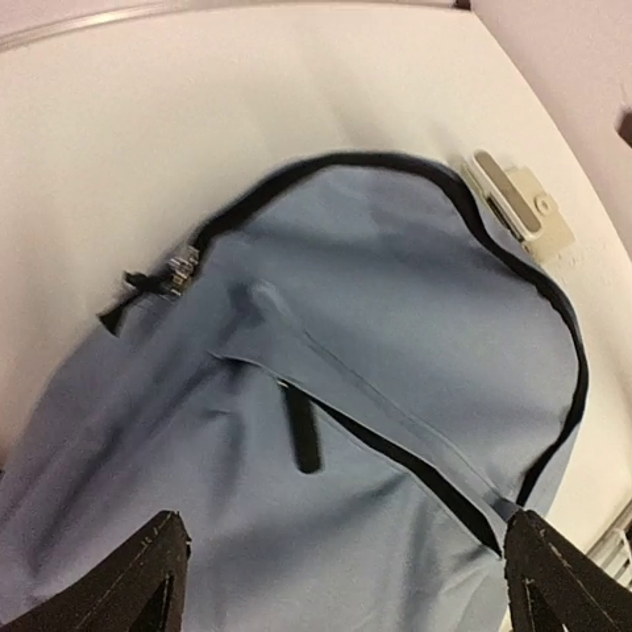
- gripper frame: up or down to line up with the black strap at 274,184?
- Up.
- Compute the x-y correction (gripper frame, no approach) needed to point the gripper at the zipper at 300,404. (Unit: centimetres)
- Left 2.2 cm, down 3.0 cm.
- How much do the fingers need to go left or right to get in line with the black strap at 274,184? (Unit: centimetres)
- Left 4.6 cm.
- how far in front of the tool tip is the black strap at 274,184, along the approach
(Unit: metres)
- 0.193 m.
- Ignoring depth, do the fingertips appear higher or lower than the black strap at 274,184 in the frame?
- Lower.
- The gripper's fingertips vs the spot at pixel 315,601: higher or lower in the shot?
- Higher.
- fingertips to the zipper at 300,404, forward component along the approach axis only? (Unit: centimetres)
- 8.7 cm.
